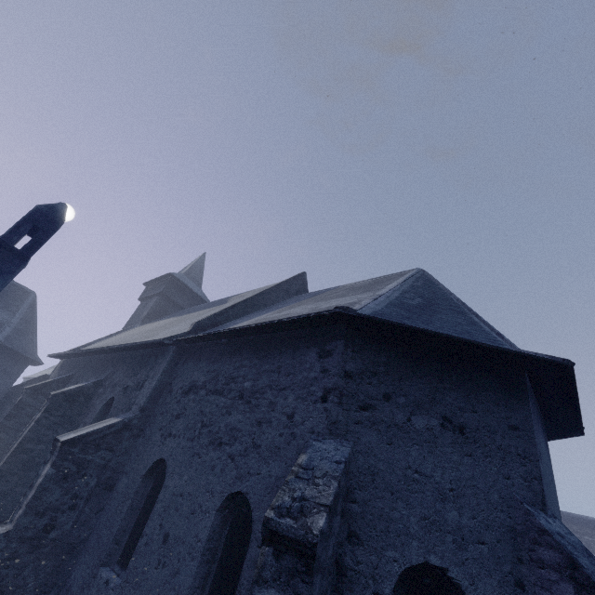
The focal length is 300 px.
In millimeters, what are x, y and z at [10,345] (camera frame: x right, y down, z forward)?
(-18649, 3113, 19344)

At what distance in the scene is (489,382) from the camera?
534 cm

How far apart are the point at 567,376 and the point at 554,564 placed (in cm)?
284

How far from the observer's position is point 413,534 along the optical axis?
412 cm

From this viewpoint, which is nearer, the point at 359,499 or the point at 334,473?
the point at 334,473

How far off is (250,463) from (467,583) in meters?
3.47

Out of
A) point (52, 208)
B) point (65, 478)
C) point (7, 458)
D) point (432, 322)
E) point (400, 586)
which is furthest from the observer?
point (52, 208)

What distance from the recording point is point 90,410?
10320mm

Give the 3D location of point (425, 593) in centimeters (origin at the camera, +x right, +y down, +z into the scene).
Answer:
(168, 389, 391)

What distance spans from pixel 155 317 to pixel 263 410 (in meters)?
18.7

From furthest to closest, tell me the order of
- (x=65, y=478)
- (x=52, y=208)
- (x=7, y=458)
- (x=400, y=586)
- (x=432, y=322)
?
(x=52, y=208), (x=7, y=458), (x=65, y=478), (x=432, y=322), (x=400, y=586)

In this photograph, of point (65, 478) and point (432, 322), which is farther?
point (65, 478)

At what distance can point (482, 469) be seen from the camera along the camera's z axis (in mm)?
4586

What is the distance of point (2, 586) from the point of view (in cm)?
583

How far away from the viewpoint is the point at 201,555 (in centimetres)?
487

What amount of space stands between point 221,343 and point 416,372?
5.23 meters

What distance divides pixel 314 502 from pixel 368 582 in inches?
56.3

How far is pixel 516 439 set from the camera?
15.9ft

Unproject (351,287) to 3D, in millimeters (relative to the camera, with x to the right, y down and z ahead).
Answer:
(1941, -348, 10617)

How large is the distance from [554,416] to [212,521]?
24.8 feet

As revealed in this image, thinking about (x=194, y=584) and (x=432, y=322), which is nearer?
(x=194, y=584)

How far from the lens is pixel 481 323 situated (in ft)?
21.9

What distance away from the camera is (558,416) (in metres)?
6.66
